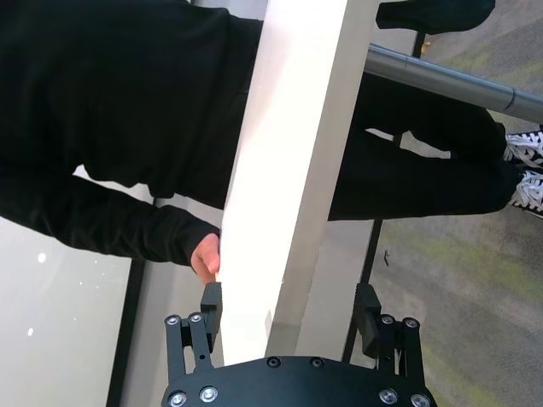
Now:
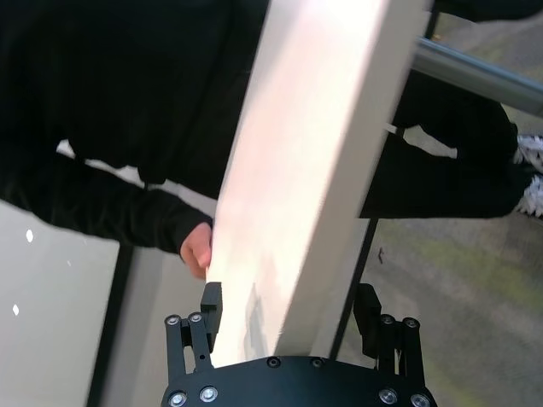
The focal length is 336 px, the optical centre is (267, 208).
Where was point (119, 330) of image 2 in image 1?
[134, 342]
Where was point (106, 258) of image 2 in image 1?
[119, 272]
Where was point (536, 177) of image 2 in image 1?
[527, 173]
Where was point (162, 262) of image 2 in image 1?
[174, 274]
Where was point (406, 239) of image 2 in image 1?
[410, 240]
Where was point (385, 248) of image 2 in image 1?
[390, 250]
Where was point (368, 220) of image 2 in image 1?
[371, 222]
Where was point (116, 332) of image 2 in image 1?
[131, 344]
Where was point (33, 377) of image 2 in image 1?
[53, 392]
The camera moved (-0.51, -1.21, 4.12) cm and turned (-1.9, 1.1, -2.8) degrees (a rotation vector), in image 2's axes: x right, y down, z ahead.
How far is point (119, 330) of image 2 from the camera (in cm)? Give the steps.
In image 1: (134, 342)
Lens distortion: small
With the camera's turn undone = (134, 342) rotated by (1.9, -1.1, 2.8) degrees = (122, 324)
Disparity in y = 324 - 330 = -6 px, too small to triangulate
Depth ≈ 137.3 cm
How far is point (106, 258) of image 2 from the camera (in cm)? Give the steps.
In image 1: (119, 272)
Lens distortion: small
With the camera's turn undone = (119, 272) rotated by (1.9, -1.1, 2.8) degrees = (109, 254)
Disparity in y = 254 - 258 = -4 px, too small to triangulate
Depth ≈ 131.7 cm
